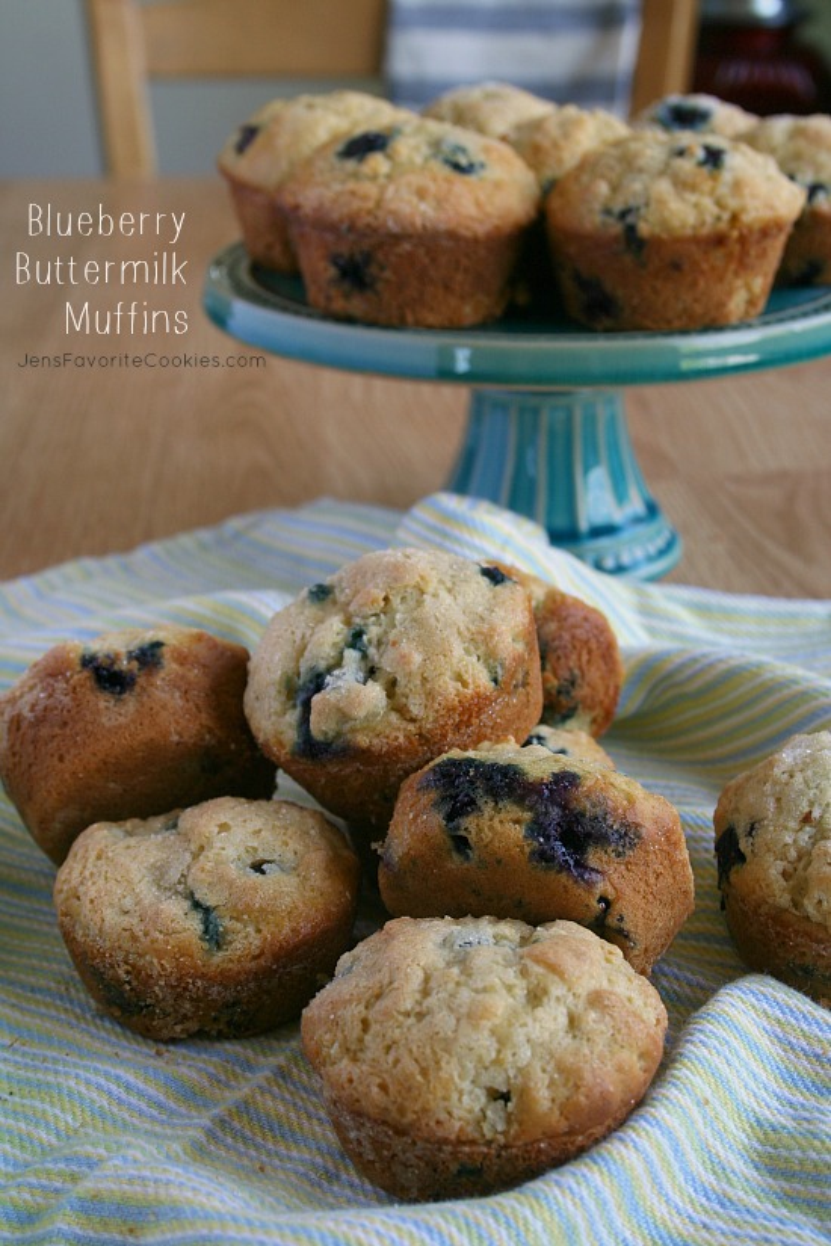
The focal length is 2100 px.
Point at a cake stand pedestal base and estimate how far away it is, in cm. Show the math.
Pixel: (567, 476)
Endpoints: (470, 400), (676, 561)
Size in pixels = sqrt((676 - 470)**2 + (561 - 400)**2) = 261 px
True size ~ 9.0 cm
Depth = focal length * true size / size in pixels = 2100 * 9.0 / 261 = 72.4 cm
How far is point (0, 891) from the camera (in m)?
0.54
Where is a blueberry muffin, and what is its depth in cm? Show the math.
Pixel: (479, 1050)
Endpoints: (319, 1080), (664, 1020)
Size in pixels = sqrt((664 - 319)**2 + (1080 - 1020)**2) = 350 px
True size ~ 7.1 cm
Depth = focal length * true size / size in pixels = 2100 * 7.1 / 350 = 42.6 cm
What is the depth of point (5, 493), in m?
0.81
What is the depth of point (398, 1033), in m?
0.42
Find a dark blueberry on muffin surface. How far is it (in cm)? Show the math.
Pixel: (121, 666)
Endpoints: (92, 675), (160, 654)
Size in pixels = sqrt((160 - 92)**2 + (675 - 654)**2) = 71 px
True size ~ 1.7 cm
Depth = focal length * true size / size in pixels = 2100 * 1.7 / 71 = 50.3 cm
